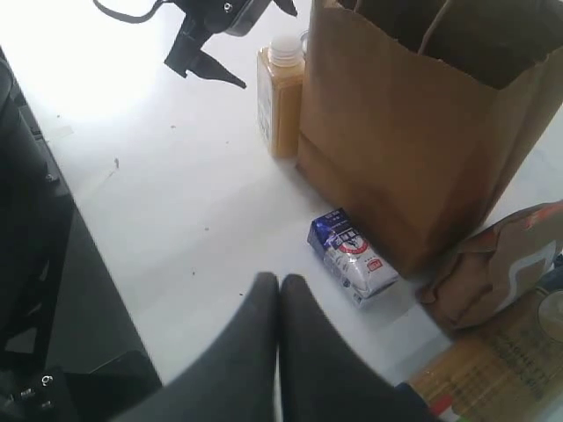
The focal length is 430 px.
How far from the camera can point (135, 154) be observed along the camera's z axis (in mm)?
618

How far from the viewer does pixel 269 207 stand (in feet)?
1.82

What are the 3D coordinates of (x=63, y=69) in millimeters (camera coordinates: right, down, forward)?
(-370, -209, 749)

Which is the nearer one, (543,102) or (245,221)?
(543,102)

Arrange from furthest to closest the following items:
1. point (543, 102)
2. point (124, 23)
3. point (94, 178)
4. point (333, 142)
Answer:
point (124, 23), point (94, 178), point (333, 142), point (543, 102)

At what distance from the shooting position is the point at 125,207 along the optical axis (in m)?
0.56

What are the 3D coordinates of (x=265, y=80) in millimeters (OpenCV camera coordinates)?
(-19, -142, 554)

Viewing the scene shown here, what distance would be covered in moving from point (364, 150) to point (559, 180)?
32.5 centimetres

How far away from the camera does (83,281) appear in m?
0.52

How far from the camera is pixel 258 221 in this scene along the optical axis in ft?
1.78

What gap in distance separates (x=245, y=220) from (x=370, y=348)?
20.9 cm

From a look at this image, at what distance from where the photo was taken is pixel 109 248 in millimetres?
518

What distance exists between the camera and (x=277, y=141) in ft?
1.94

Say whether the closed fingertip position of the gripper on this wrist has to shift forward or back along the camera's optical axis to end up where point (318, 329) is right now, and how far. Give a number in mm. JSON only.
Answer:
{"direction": "back", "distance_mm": 33}

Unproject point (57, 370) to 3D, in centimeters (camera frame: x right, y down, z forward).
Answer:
(-21.1, 17.0, 41.6)

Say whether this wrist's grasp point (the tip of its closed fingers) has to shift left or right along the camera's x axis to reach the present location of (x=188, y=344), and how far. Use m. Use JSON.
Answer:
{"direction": "left", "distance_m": 0.093}

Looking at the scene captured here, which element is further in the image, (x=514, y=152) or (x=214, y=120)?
(x=214, y=120)

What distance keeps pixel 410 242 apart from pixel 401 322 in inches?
3.46

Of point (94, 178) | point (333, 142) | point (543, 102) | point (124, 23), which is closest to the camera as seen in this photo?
point (543, 102)

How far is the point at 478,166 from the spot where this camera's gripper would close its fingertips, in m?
0.27

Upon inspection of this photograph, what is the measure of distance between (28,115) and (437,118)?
61.5 centimetres

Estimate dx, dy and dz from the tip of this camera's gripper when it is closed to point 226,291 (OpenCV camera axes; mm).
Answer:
(-59, 79, 363)

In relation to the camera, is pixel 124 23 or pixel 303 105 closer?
pixel 303 105

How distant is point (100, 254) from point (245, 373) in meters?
0.49

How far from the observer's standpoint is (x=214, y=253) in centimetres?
51.3

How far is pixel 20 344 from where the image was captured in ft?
1.64

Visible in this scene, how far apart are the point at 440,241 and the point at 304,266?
0.496 ft
